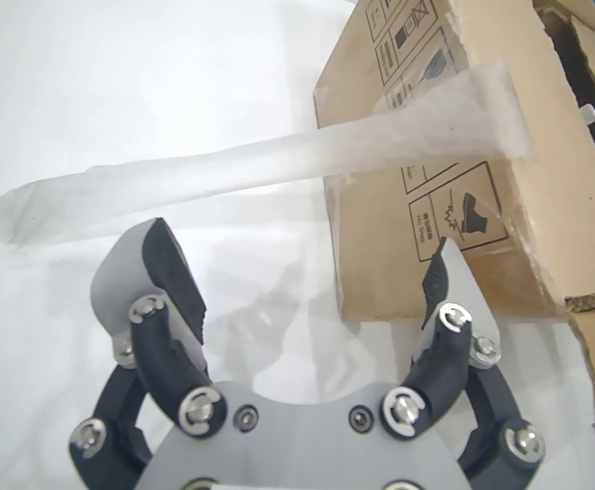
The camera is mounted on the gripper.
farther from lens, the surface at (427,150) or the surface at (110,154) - The surface at (110,154).
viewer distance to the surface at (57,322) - 6.7 inches.
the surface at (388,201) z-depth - 6.5 inches.
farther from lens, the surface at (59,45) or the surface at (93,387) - The surface at (59,45).
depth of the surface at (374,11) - 6.8 inches.
